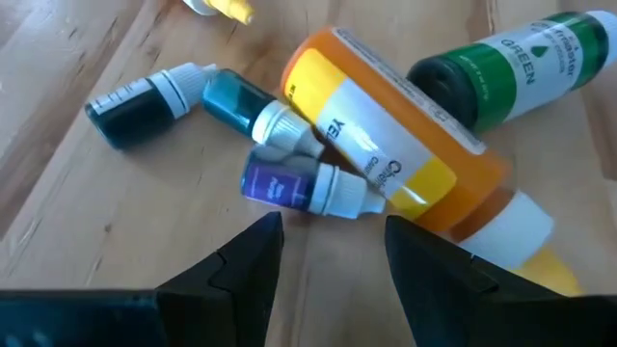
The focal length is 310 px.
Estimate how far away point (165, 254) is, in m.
0.10
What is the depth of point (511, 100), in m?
0.11
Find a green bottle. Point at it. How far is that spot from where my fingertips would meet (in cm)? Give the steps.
Where the fingertips would meet: at (339, 230), depth ~ 11.0 cm
Green bottle: at (510, 66), depth ~ 11.0 cm
Forward = object depth - fingertip depth = 11.0 - 11.0 = 0.0 cm
Right of the fingertips ~ 6.1 cm
Down from the fingertips ~ -5.8 cm
Total distance = sqrt(forward**2 + right**2 + down**2) = sqrt(0.0**2 + 6.1**2 + (-5.8)**2) = 8.4 cm
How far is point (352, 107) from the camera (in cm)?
9.8
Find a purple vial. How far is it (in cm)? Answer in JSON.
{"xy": [301, 188], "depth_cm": 10.0}
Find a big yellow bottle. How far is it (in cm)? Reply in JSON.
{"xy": [405, 167], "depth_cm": 9.3}
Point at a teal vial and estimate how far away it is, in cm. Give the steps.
Location: (243, 103)
Edge pixels: (206, 83), (320, 154)
Span in the image = sqrt((320 - 206)**2 + (154 - 83)**2) = 134 px
True span ~ 5.1 cm
Distance = focal length * true span / span in the image = 310 * 5.1 / 134 = 11.8 cm
